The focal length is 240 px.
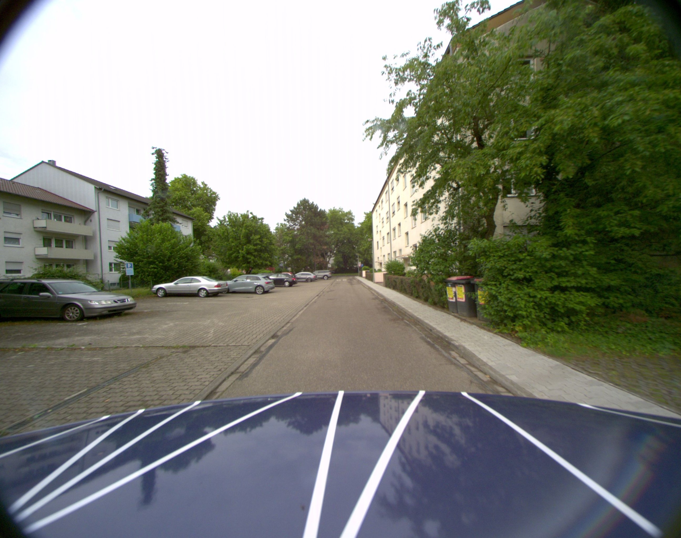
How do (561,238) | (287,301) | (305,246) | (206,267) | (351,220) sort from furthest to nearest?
(351,220) > (305,246) > (206,267) > (287,301) > (561,238)

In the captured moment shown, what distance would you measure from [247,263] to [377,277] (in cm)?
1908

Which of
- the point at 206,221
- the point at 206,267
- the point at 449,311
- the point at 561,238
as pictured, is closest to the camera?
the point at 561,238

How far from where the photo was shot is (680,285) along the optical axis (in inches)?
202

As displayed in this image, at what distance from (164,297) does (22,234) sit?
2166cm

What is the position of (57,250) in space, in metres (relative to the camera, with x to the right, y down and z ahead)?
(-29.26, -2.21, 24.59)

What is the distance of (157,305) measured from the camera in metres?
12.7

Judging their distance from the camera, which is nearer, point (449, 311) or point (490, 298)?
point (490, 298)

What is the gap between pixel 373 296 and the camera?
1440 cm

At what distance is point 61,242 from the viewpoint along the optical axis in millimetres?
26625

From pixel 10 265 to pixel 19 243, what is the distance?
2232 mm

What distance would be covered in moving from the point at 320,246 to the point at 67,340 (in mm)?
39245

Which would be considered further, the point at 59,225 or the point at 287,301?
the point at 59,225

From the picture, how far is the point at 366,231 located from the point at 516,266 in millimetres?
55906

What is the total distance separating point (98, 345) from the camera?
594 centimetres

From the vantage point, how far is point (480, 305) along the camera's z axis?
17.0 ft

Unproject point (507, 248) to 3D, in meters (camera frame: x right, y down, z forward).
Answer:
(3.18, -0.43, 4.59)

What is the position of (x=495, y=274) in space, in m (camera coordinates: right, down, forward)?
(2.96, 0.05, 4.59)

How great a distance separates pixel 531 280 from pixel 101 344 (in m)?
9.72

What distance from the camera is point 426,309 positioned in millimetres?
8785

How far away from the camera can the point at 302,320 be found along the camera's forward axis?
817 cm

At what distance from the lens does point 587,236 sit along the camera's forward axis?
418 cm
